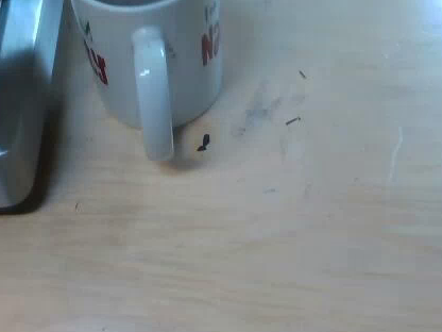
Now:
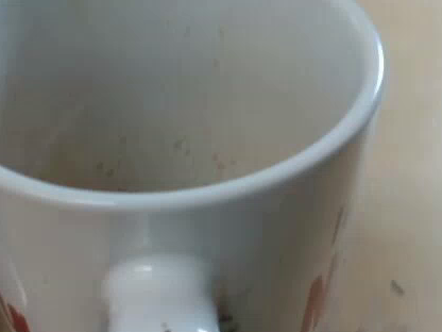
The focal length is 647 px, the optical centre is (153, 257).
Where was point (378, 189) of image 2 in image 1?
[299, 14]
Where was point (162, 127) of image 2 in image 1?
out of view
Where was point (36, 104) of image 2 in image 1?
out of view
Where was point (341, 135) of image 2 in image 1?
out of view
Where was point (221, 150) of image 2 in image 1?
out of view
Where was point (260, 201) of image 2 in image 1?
out of view
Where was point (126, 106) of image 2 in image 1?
out of view
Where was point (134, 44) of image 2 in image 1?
out of view
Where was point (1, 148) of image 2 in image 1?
out of view
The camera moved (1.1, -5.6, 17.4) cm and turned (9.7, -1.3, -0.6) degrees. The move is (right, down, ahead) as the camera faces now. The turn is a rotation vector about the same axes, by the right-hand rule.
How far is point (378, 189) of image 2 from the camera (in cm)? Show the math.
Match in image 1: (299, 14)
Lens distortion: small
Corrected for the turn = (299, 14) rotated by (-9.7, 1.3, 0.6) degrees = (309, 133)
Shift in x = 309 − 378 = -69 px
Pixels from centre = 309 − 153 = 156 px
Depth = (focal length × move right − pixels from centre × move ahead) / shift = (647 × 1.1 − 156 × 17.4) / (-69) = (711.7 − 2714.4) / (-69) = -2002.7 / (-69) = 29.0 cm
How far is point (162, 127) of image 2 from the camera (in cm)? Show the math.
Match in image 1: out of view, so can't triangulate
Estimated depth ≈ 17.3 cm
